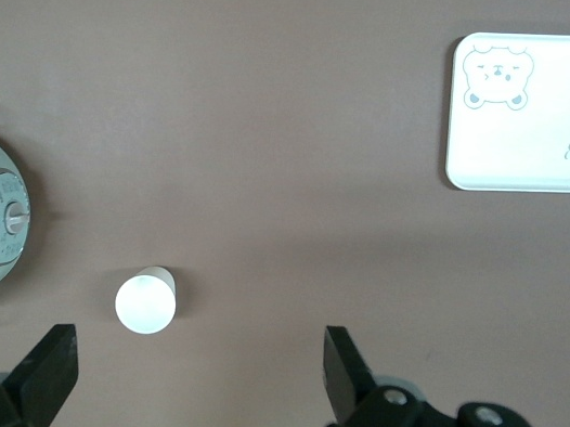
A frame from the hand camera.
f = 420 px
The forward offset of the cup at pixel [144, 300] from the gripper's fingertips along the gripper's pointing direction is 35.3cm.
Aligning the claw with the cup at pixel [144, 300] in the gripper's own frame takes 9.3cm left and 10.8cm down.
